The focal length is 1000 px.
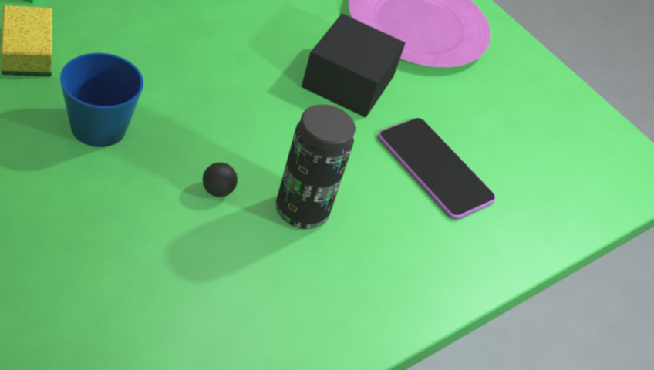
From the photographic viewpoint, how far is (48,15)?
123.7 centimetres

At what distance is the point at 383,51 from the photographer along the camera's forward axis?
4.238ft

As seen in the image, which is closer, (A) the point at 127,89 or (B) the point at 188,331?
(B) the point at 188,331

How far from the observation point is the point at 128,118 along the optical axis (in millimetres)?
1139

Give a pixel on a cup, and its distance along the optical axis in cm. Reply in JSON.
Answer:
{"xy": [101, 89], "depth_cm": 117.9}

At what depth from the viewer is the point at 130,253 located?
106.4 cm

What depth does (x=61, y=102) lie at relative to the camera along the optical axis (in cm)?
119.2

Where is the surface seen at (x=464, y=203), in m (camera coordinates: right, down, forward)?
(0.167, 0.023, 1.212)

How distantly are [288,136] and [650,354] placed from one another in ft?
3.442

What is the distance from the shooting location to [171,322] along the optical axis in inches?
40.04

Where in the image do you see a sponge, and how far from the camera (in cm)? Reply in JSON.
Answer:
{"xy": [26, 41], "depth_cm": 119.6}

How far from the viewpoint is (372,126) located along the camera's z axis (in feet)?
4.209

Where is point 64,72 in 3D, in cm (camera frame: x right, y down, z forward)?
(-29.4, -12.6, 112.0)

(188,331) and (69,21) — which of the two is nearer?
(188,331)

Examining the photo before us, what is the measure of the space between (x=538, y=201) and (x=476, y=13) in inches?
14.01

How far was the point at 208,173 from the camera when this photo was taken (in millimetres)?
1121

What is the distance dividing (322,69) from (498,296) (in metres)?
0.364

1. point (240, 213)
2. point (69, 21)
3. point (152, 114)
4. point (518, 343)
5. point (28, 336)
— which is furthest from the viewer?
point (518, 343)

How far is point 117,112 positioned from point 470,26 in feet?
1.909
